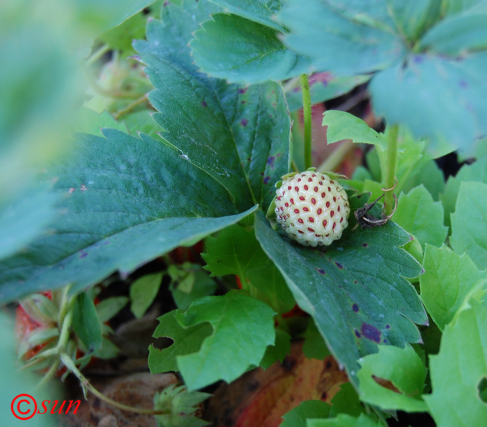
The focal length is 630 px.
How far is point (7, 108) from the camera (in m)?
0.13
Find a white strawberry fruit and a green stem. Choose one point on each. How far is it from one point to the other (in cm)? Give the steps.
White strawberry fruit: pixel (312, 207), depth ≈ 18.2 cm
Green stem: pixel (101, 396), depth ≈ 19.5 cm
Offset across the image ≈ 8.6 cm
Depth offset = 19.5 - 18.2 = 1.3 cm
Distance = √(offset across the image² + depth offset²) = √(8.6² + 1.3²) = 8.7 cm
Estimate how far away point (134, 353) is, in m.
0.24
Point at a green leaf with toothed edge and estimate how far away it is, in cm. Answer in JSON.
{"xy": [353, 286], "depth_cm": 18.2}
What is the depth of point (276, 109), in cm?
20.9
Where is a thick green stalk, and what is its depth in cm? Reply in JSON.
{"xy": [306, 120], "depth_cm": 20.9}
